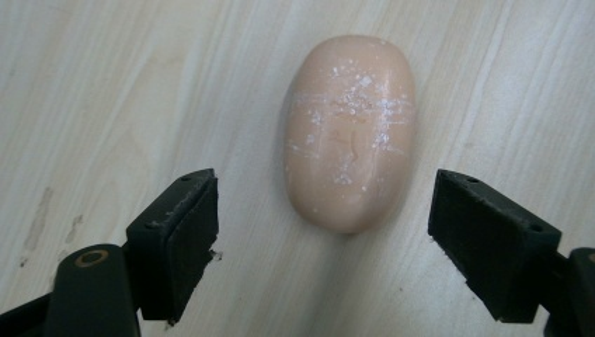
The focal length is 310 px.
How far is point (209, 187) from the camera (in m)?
0.088
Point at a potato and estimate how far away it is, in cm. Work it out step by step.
Location: (348, 129)
Opposite edges: (350, 35), (350, 233)
Span in the image = 233 - 35 = 198 px
Actual span ≈ 9.0 cm
Depth = focal length × actual span / span in the image = 310 × 9.0 / 198 = 14.1 cm
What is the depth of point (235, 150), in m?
0.166
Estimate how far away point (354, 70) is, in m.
0.132
